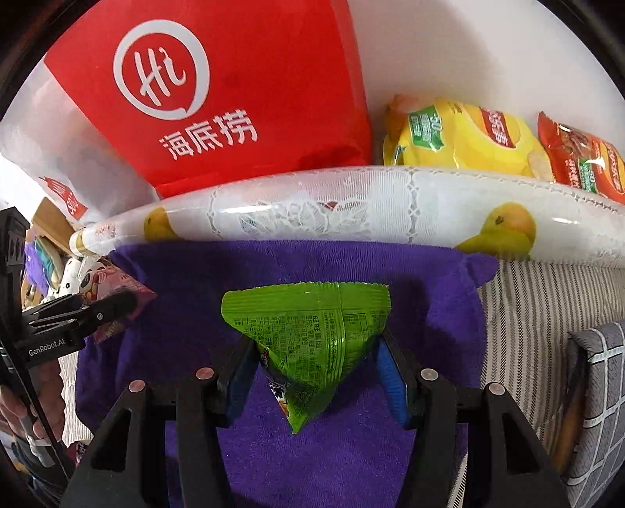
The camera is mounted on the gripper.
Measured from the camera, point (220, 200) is 5.6 in away.
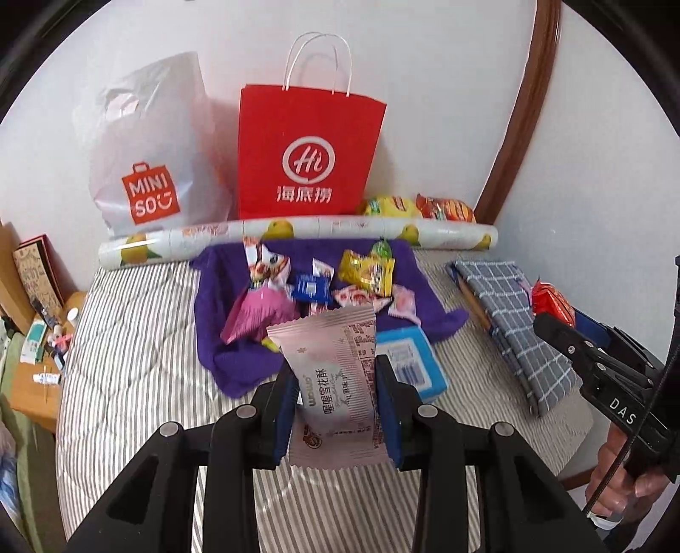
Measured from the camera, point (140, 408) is 8.6 in away.
